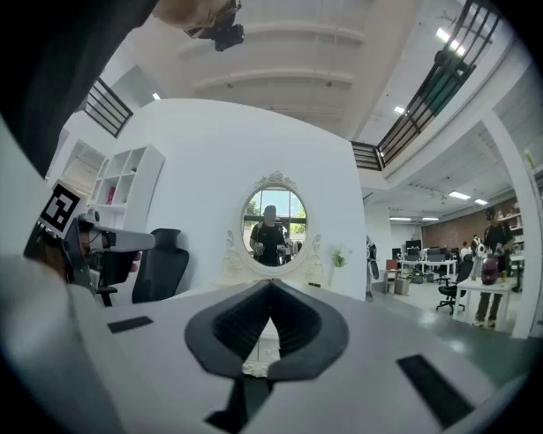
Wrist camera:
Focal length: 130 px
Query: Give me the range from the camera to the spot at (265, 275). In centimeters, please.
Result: 81.1 centimeters.
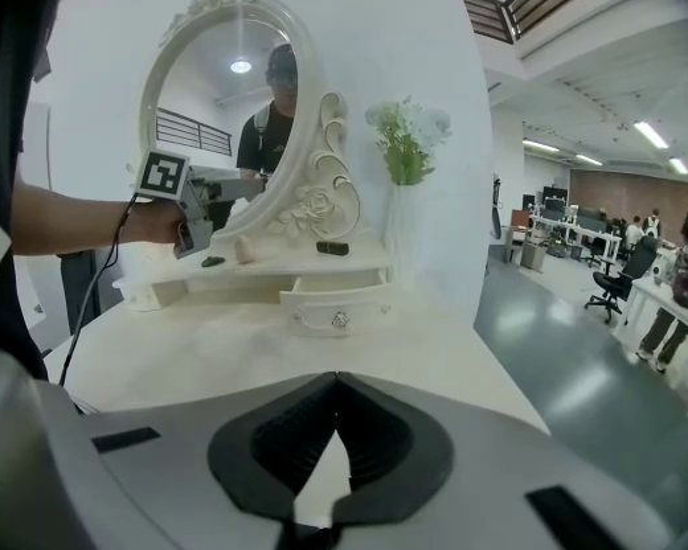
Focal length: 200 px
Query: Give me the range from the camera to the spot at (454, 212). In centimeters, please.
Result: 44.1 centimeters.
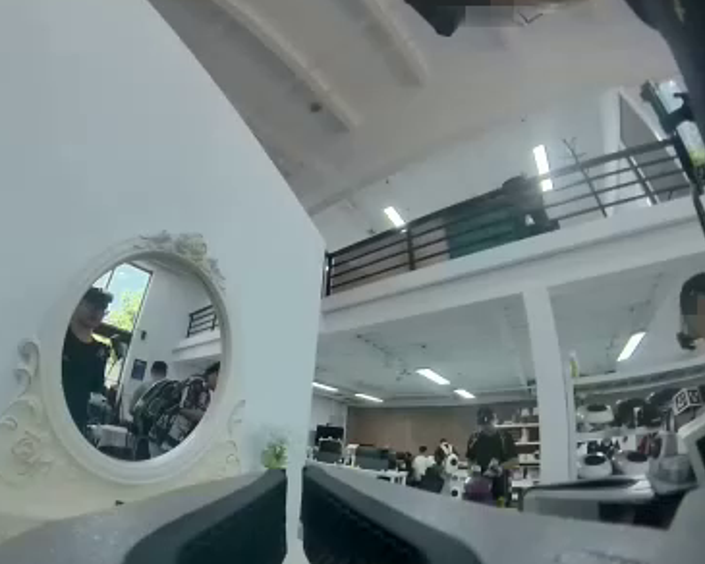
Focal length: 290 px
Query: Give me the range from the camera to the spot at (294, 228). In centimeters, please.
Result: 132.6 centimeters.
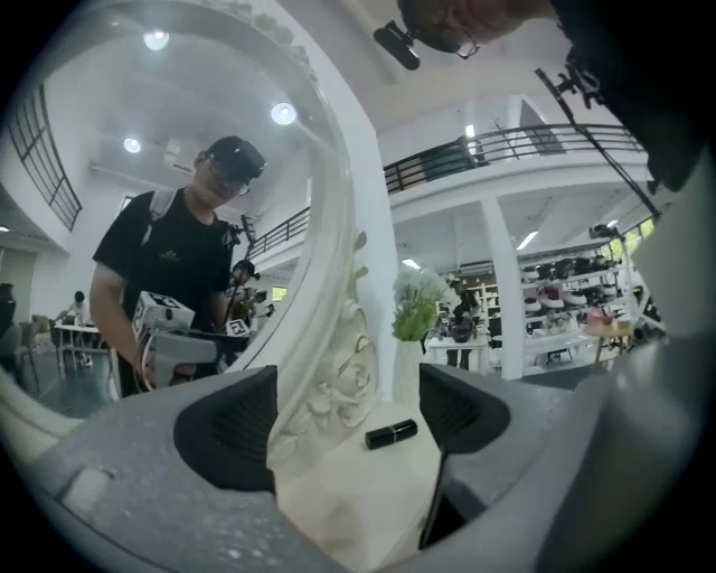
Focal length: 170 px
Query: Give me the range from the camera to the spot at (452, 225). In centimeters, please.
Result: 280.3 centimeters.
